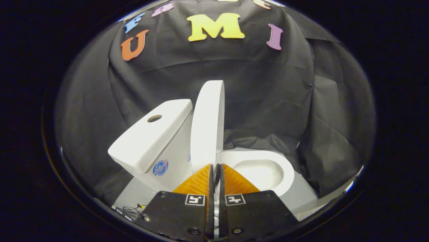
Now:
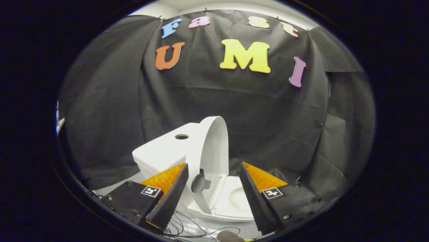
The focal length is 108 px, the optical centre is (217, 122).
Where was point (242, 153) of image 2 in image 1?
[233, 122]
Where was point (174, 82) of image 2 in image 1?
[144, 67]
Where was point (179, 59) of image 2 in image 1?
[145, 44]
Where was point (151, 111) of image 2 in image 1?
[131, 102]
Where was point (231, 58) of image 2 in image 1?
[199, 30]
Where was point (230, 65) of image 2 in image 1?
[200, 36]
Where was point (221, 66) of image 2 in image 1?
[190, 39]
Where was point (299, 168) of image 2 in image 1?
[297, 132]
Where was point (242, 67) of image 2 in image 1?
[213, 36]
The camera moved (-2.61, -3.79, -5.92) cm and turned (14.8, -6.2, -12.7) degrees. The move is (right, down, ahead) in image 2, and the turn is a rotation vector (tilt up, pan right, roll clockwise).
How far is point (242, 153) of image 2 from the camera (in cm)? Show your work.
Same point in image 1: (233, 122)
Lens distortion: too large to triangulate
Depth by eye ≈ 104.4 cm
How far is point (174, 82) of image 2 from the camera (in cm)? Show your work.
Same point in image 1: (144, 67)
Lens distortion: too large to triangulate
Depth by eye ≈ 92.2 cm
